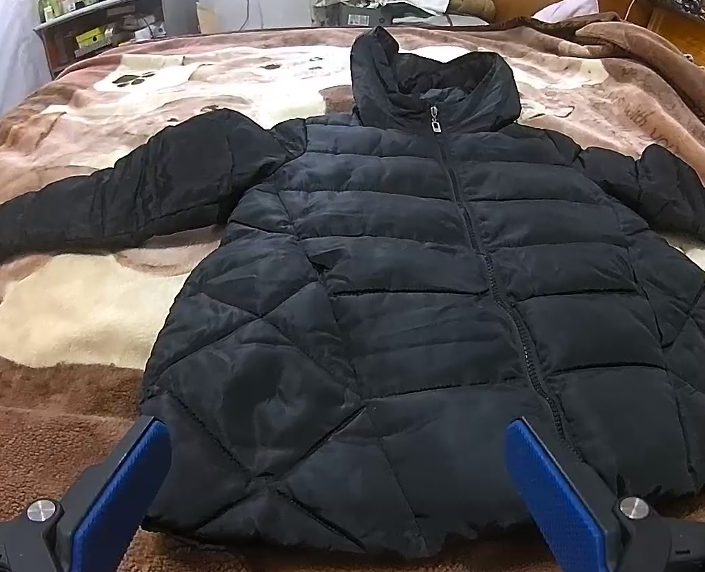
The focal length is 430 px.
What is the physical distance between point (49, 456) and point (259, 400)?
153 mm

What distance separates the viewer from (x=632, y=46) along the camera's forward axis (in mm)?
690

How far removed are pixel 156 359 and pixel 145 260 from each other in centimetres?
18.0

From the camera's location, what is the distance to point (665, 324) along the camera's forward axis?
10.76 inches

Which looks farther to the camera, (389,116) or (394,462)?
(389,116)

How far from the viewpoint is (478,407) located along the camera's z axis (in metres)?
0.233

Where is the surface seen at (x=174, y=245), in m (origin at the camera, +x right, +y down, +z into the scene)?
(-0.178, -0.041, 0.398)

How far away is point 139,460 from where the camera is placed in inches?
3.45

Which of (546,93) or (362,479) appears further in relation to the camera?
(546,93)

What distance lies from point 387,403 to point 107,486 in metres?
0.187

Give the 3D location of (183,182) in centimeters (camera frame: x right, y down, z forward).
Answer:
(-17.5, -10.9, 40.9)

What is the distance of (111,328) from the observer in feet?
1.030

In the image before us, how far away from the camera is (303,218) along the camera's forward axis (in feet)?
1.231

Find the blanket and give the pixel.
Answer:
(1, 402)

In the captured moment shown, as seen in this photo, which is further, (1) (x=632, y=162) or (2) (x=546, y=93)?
(2) (x=546, y=93)

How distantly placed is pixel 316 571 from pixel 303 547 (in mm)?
24

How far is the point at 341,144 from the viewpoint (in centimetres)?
47.9

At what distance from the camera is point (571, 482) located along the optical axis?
0.249ft
